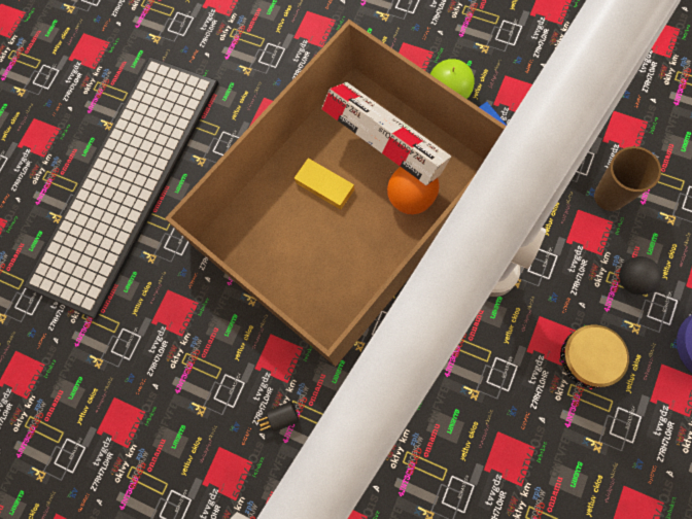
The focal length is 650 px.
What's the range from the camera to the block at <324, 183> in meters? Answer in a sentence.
I'd say 0.999 metres.
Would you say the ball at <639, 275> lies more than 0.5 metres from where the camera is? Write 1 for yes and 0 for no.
1
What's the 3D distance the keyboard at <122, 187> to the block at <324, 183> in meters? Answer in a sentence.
I get 0.326 metres.
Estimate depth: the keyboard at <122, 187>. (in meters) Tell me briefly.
Somewhere near 1.025 metres.
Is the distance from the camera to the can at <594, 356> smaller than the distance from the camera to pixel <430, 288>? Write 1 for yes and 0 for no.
0
